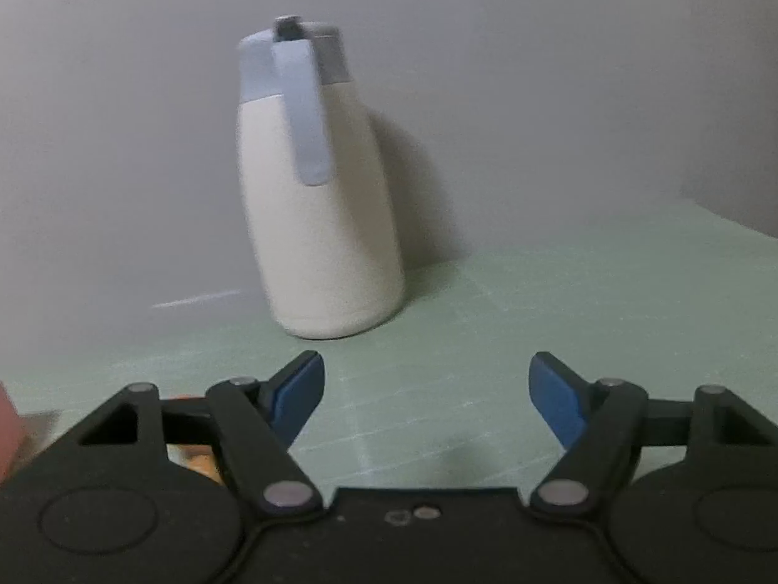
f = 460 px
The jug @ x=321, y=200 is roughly 12.3 centimetres across.
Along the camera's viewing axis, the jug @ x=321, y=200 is 34.6 centimetres out.
